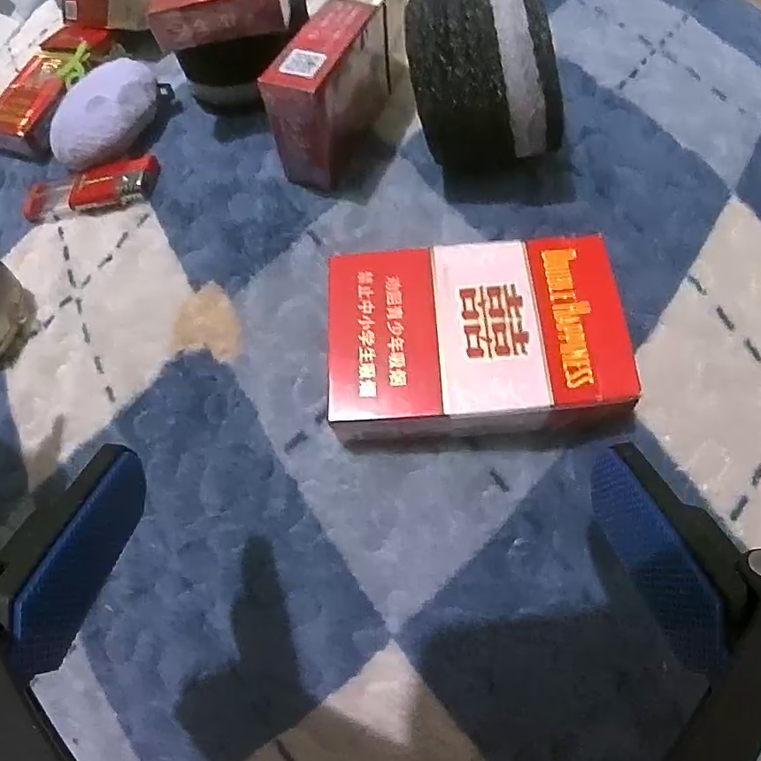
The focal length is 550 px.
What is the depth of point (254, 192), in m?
0.234
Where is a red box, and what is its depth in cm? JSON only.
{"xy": [327, 88], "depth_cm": 18.8}
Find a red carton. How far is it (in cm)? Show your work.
Position in the image: (485, 335)
Opposite edges: (328, 348), (627, 328)
Apparent size = sqrt((627 - 328)^2 + (348 - 328)^2) = 300 px
Physical size: about 9.1 cm
Depth = focal length * physical size / apparent size = 550 * 9.1 / 300 = 16.7 cm
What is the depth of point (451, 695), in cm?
13.0
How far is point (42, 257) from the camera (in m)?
0.243
